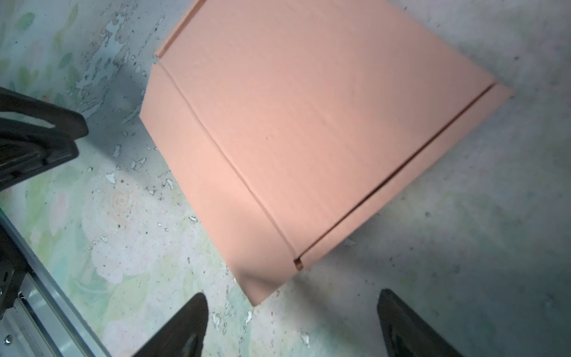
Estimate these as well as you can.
[request] How far does the spot at pixel (233, 54) lie from the point of view of this shot (inches)? Leave out the unit.
[reply] 4.3
[request] Say how far the spot at pixel (214, 236) is from the spot at pixel (228, 118). Report lengths in inches. Leave out the unit.
[reply] 2.4
[request] Is the spot at pixel (95, 257) further back in the scene than the spot at pixel (228, 118)? Yes or no?
[reply] Yes.
[request] Work out how far the spot at pixel (357, 318) is from the camera's viewpoint. Report lengths in inches. Leave out the unit.
[reply] 4.7
